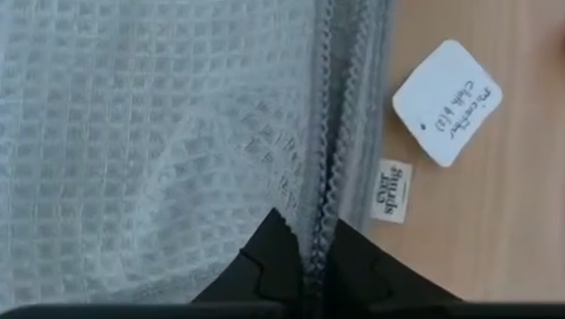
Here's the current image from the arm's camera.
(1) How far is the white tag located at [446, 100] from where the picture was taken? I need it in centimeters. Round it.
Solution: about 16 centimeters
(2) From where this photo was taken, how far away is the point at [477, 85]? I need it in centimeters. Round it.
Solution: about 17 centimeters
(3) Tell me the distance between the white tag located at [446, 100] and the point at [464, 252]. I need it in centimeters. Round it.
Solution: about 6 centimeters
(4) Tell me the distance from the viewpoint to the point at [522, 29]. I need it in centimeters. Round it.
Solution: about 17 centimeters
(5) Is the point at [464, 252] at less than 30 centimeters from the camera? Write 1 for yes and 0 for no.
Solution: 1
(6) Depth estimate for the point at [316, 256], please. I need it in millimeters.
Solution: about 82 millimeters
